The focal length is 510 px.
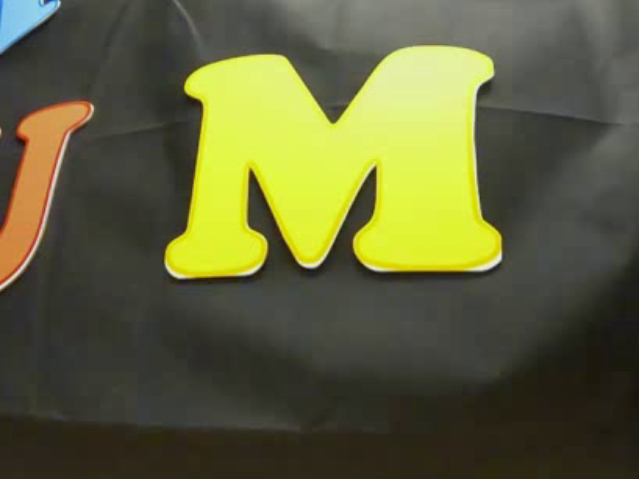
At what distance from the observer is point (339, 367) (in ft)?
1.456

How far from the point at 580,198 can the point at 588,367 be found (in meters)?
0.197

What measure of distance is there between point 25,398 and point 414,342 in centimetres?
42.7

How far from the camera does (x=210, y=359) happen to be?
1.505ft

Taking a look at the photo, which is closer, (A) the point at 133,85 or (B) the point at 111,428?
(B) the point at 111,428

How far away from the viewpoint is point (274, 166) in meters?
0.505

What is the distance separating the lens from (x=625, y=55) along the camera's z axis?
19.77 inches

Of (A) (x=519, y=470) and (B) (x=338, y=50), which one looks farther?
(B) (x=338, y=50)

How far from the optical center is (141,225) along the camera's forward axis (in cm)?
50.9

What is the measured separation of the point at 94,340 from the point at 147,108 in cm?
29.7

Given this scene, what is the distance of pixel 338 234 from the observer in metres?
0.480

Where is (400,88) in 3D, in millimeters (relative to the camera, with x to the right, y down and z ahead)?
(76, -188, 513)

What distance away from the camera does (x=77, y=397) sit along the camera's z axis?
1.506 feet

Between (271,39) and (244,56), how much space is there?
3.9 centimetres

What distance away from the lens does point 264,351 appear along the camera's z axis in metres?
0.455

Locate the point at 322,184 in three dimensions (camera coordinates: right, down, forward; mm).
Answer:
(1, -62, 493)

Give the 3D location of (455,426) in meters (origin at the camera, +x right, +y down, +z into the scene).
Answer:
(0.126, 0.199, 0.425)

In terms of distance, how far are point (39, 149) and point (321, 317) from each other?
43.6 centimetres

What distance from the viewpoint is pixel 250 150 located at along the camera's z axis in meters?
0.514

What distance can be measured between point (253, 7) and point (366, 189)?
33.5cm
